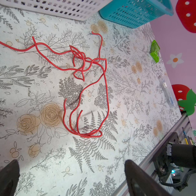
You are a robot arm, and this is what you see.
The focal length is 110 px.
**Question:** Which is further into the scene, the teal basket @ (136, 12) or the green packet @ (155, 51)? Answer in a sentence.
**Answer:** The green packet is the farther one.

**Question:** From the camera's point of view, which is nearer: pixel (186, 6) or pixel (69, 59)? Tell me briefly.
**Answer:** Looks like pixel (69, 59).

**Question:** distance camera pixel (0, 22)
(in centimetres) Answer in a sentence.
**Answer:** I'd estimate 14.6 centimetres.

